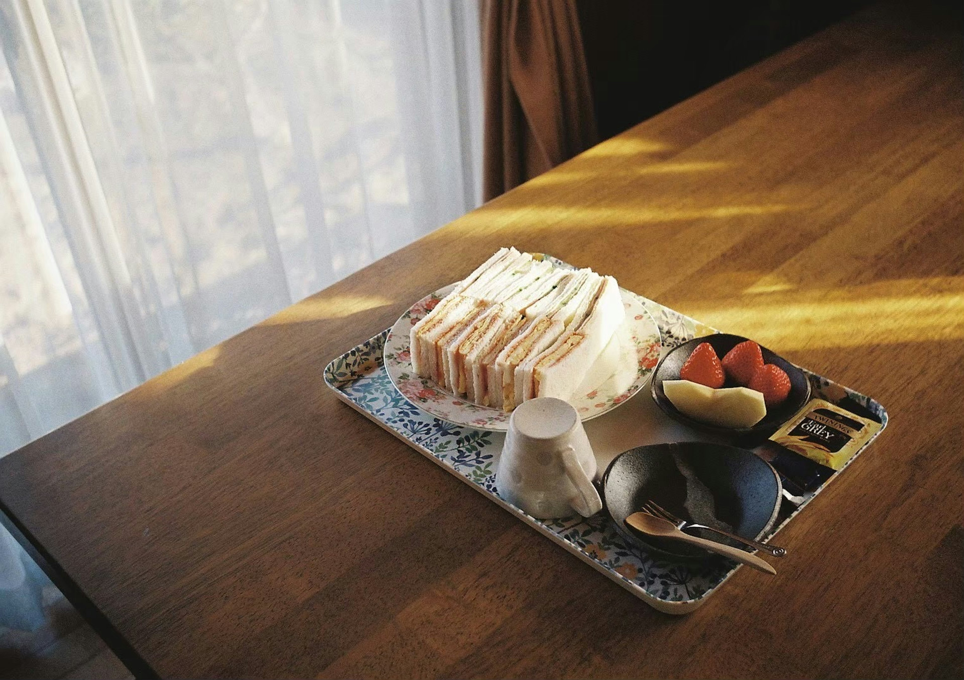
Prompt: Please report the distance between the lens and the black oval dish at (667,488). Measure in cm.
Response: approx. 105.7 centimetres

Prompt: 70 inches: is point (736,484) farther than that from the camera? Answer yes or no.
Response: no

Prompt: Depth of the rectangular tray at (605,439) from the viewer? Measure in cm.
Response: approx. 112.9 centimetres

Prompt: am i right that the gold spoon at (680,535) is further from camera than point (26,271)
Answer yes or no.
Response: no

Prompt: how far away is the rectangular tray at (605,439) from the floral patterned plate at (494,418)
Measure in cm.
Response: approx. 9.4 centimetres

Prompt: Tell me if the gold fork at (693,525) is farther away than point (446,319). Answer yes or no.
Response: no

